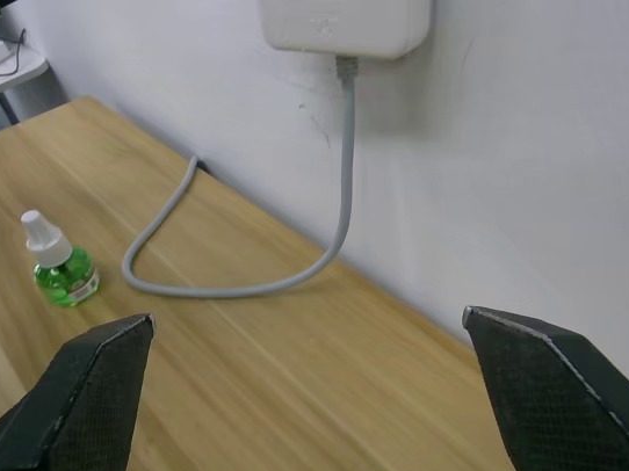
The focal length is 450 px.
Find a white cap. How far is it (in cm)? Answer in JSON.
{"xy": [47, 243], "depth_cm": 33.5}
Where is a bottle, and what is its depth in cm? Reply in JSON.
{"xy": [67, 277], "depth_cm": 35.1}
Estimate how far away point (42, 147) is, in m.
0.550
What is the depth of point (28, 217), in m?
0.322
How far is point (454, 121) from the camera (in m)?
0.234
